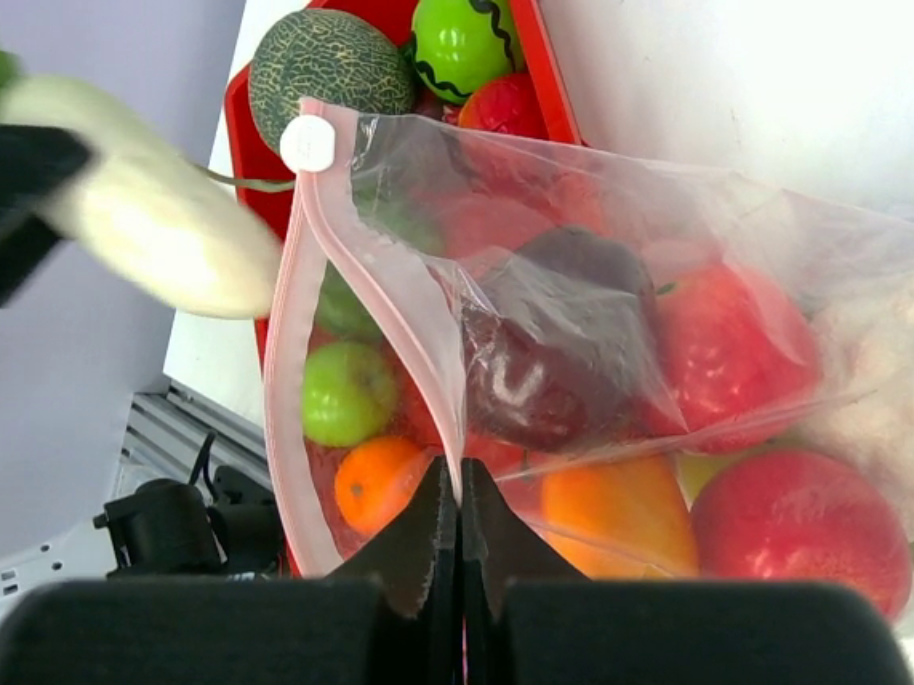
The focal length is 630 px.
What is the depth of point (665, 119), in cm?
39.2
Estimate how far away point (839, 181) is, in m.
0.332
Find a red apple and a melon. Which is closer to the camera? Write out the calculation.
Red apple: pixel (785, 516), depth ~ 24.1 cm
Melon: pixel (322, 55), depth ~ 41.0 cm
Compare the depths: 24.1 < 41.0
Answer: red apple
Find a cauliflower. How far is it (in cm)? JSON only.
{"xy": [895, 343], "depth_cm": 29.7}
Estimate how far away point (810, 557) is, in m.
0.231
